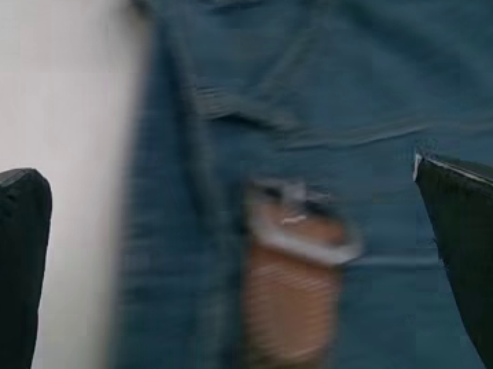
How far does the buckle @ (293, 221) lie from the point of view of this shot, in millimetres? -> Maybe 186 millimetres.
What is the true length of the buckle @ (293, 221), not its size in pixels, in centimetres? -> 4.6 centimetres, roughly.
